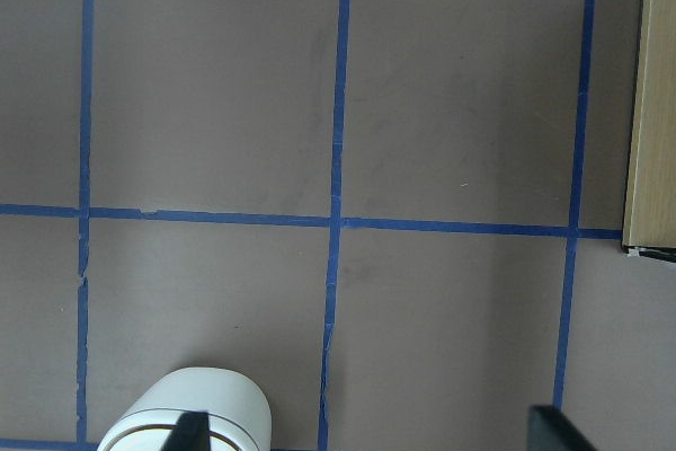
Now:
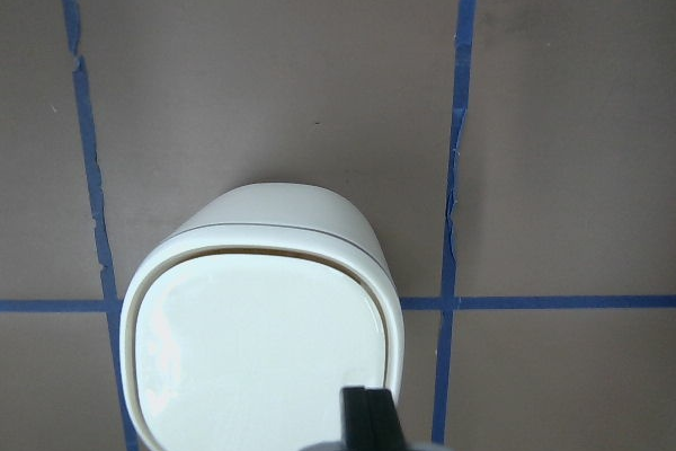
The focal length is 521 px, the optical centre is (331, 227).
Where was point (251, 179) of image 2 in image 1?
[190, 363]
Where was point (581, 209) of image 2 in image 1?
[411, 392]
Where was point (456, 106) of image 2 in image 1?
[327, 322]
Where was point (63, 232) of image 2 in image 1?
[54, 392]
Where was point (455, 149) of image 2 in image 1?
[327, 349]
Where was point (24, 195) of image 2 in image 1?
[31, 365]
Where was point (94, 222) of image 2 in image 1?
[77, 386]
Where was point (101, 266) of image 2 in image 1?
[78, 417]
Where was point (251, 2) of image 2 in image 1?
[199, 253]
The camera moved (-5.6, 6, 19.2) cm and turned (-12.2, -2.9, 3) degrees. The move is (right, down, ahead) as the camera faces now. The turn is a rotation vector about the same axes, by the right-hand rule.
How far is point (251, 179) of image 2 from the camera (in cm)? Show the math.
Same point in image 1: (190, 363)
Lens distortion: small
Without the rotation = (190, 363) rotated by (12.2, 2.9, -3) degrees = (226, 254)
Disparity in y = 254 - 179 = 75 px
Pixels from centre = 254 - 227 = 27 px
Depth = (focal length * move down - pixels from centre * move ahead) / disparity = (521 * 6 - 27 * 19.2) / 75 = (3126 - 518.4) / 75 = 2607.6 / 75 = 34.8 cm
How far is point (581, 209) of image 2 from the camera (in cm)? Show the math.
Same point in image 1: (411, 392)
Lens distortion: small
Without the rotation = (411, 392) rotated by (12.2, 2.9, -3) degrees = (440, 272)
Disparity in x = 440 - 581 = -141 px
Pixels from centre = 440 - 331 = 109 px
Depth = (focal length * move right - pixels from centre * move ahead) / disparity = (521 * (-5.6) - 109 * 19.2) / (-141) = (-2917.6 - 2092.8) / (-141) = -5010.4 / (-141) = 35.5 cm
